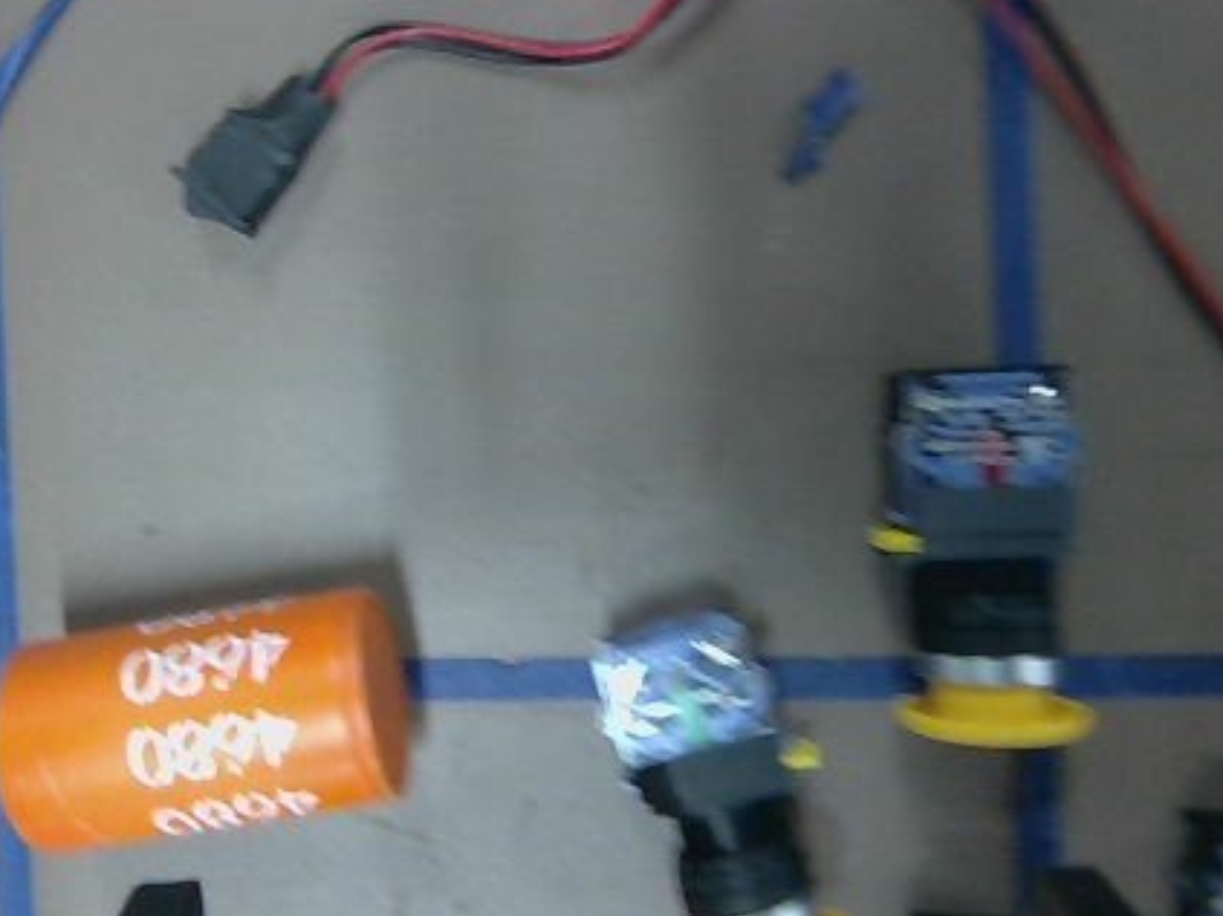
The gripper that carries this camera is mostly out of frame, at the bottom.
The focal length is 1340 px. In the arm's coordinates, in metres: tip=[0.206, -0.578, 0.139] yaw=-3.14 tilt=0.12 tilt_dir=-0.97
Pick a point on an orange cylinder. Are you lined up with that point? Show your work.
Orange cylinder: pixel (218, 720)
Where the gripper would land: (604, 683)
Error right in the picture: about -0.079 m
Error up in the picture: about -0.004 m
Picture right, in the arm's axes = (cos(yaw), sin(yaw)) = (cos(-3.14), sin(-3.14)) = (-1.000, -0.002)
Picture up, in the arm's axes = (-sin(yaw), cos(yaw)) = (0.002, -1.000)
Move = error right * picture right + error up * picture up = -0.079 * (-1.000, -0.002) + (-0.004) * (0.002, -1.000) = (0.079, 0.004) m
New position = tip + move = (0.206, -0.578) + (0.079, 0.004) = (0.285, -0.574) m
Length of the move = sqrt(0.079^2 + 0.004^2) = 0.079 m
Lined up (within 0.02 m)? 0.079 >= 0.02, so no
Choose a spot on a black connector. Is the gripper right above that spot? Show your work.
Black connector: pixel (255, 145)
Where the gripper would land: (604, 683)
Error right in the picture: about -0.075 m
Error up in the picture: about 0.119 m
Picture right, in the arm's axes = (cos(yaw), sin(yaw)) = (cos(-3.14), sin(-3.14)) = (-1.000, -0.002)
Picture up, in the arm's axes = (-sin(yaw), cos(yaw)) = (0.002, -1.000)
Move = error right * picture right + error up * picture up = -0.075 * (-1.000, -0.002) + 0.119 * (0.002, -1.000) = (0.075, -0.119) m
New position = tip + move = (0.206, -0.578) + (0.075, -0.119) = (0.281, -0.697) m
Length of the move = sqrt(0.075^2 + (-0.119)^2) = 0.141 m
Lined up (within 0.02 m)? 0.141 >= 0.02, so no
